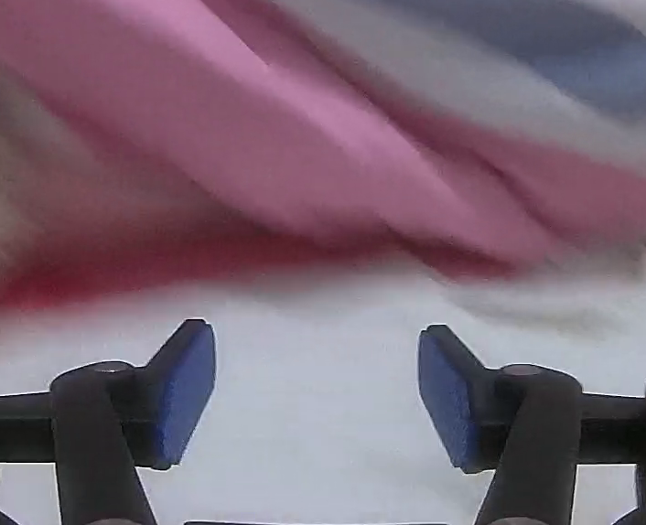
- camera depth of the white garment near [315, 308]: 35.8 cm
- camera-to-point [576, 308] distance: 37.9 cm
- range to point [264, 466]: 27.1 cm
